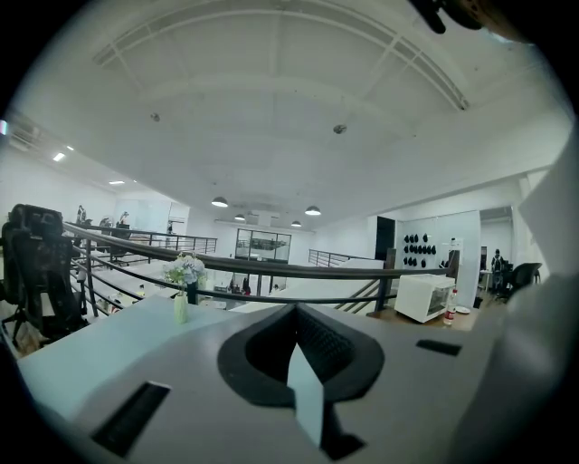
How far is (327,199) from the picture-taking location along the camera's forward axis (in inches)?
198.84

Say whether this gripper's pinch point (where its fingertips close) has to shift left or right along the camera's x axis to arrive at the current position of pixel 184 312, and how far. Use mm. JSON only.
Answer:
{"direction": "left", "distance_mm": 443}

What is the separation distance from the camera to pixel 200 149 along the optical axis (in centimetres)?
278.3

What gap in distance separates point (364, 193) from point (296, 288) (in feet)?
9.756

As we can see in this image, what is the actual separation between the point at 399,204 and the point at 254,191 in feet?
14.835

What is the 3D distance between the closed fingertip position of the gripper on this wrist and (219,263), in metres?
0.766

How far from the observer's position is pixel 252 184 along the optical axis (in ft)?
14.563

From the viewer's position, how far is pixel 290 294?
2.267 m

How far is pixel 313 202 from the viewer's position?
5.392 m

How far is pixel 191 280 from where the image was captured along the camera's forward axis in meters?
0.421

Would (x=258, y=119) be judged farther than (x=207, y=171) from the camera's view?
No

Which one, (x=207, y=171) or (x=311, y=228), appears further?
(x=311, y=228)

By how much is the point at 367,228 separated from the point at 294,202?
3.036 metres

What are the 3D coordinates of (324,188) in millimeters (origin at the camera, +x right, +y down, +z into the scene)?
(1102, -1450, 4359)

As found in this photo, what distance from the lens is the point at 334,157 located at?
9.685 ft

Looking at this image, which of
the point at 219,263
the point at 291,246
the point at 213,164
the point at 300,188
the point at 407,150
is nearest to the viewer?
the point at 219,263

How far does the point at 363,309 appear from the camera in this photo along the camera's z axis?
243.3cm

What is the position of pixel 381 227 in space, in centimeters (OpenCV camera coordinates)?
(277.8, -14.1, 376.9)

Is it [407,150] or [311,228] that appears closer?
[407,150]

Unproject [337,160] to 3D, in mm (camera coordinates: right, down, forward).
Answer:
(1148, -1763, 3040)

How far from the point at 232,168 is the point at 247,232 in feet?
12.811

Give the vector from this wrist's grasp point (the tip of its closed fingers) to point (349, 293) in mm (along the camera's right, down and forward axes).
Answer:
(1125, 1124, 2295)

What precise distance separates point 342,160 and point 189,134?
3.669m

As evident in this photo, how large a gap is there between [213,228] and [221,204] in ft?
11.227

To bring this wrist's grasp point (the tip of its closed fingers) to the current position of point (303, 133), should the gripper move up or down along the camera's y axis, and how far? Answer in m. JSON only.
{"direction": "up", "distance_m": 2.075}

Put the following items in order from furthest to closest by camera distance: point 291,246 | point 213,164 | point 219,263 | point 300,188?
point 291,246
point 300,188
point 213,164
point 219,263

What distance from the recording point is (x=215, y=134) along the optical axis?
242.3 centimetres
